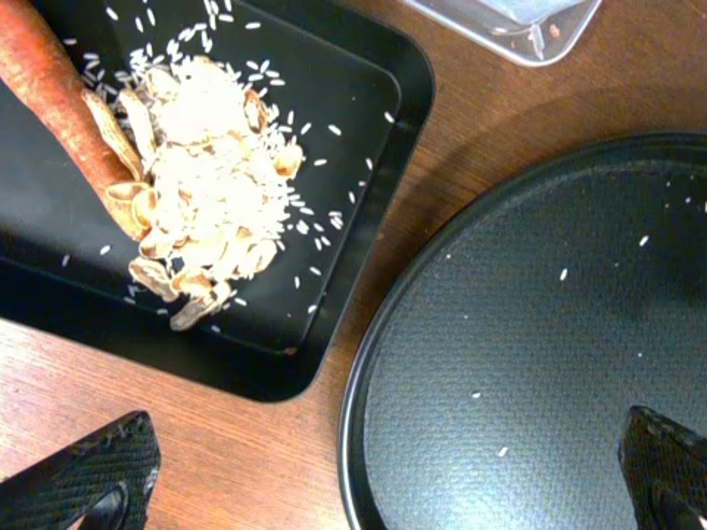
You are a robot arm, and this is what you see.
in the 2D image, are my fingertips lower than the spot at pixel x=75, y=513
No.
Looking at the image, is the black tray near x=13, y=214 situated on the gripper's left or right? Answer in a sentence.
The lateral correction needed for the black tray near x=13, y=214 is to the left.
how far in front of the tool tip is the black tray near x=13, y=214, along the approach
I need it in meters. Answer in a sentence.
The black tray near x=13, y=214 lies ahead of the gripper tips, along the gripper axis, by 0.157 m.
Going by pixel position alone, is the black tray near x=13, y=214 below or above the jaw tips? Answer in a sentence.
The black tray near x=13, y=214 appears above the jaw tips in the image.
